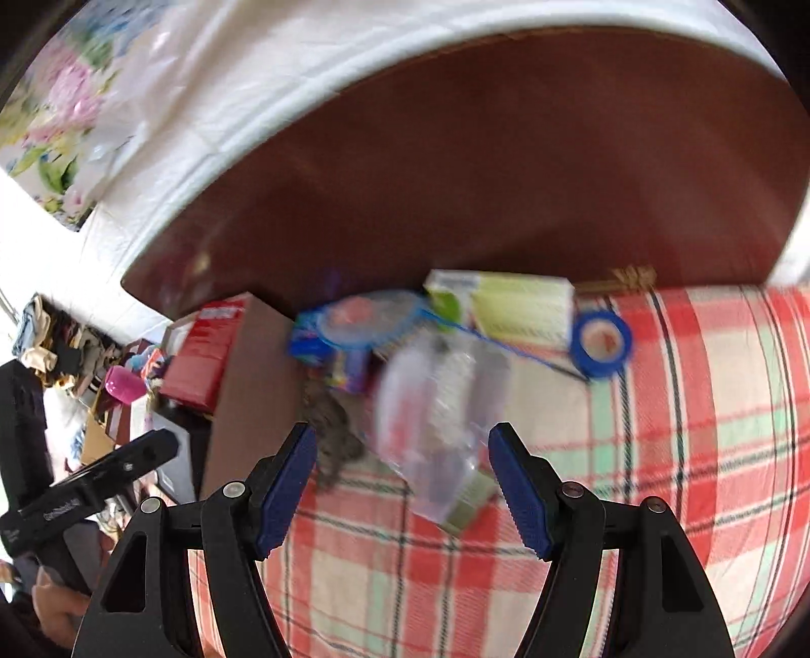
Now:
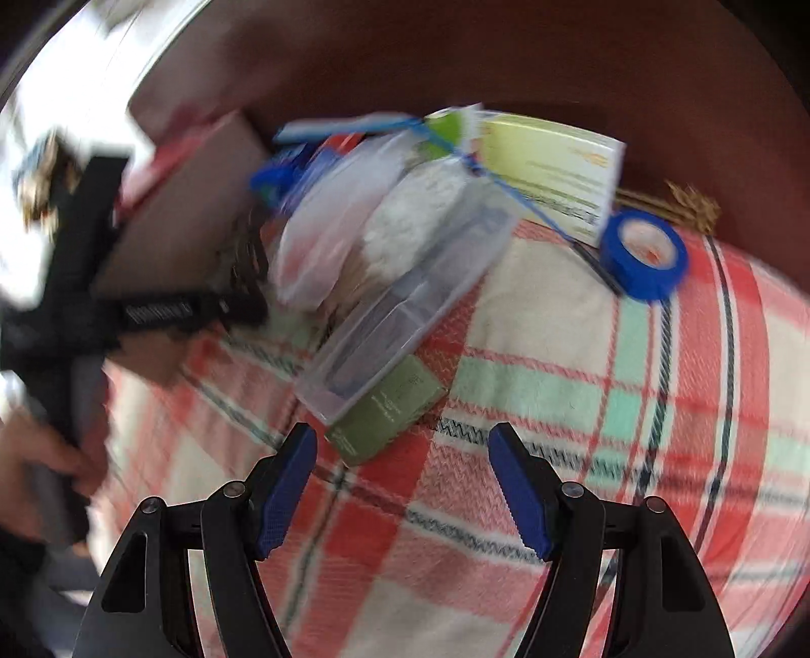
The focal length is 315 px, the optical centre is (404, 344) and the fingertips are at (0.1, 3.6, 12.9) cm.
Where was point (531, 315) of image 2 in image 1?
[537, 420]
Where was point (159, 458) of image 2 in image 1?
[299, 576]
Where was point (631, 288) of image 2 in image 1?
[595, 373]
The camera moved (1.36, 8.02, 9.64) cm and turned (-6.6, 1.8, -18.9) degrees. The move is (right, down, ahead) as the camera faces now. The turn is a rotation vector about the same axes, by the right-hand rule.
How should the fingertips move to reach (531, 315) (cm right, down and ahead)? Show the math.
Match in image 1: (537, 420)
Lens distortion: too large to triangulate
Estimated depth: about 15.8 cm
Right of the camera: about 6.8 cm
Down from the camera: about -1.6 cm
Offset = (right, down, depth) - fingertips = (6.8, -1.6, 15.8) - (0.1, 3.6, 12.9) = (6.7, -5.2, 2.9) cm
Between the fingers? no
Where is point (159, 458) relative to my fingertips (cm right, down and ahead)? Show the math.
Match in image 1: (299, 576)
Lens distortion: too large to triangulate
Estimated depth: about 20.9 cm
Right of the camera: about -22.4 cm
Down from the camera: about 10.4 cm
Offset = (right, down, depth) - fingertips = (-22.4, 10.4, 20.9) - (0.1, 3.6, 12.9) = (-22.5, 6.8, 8.0) cm
Between the fingers? no
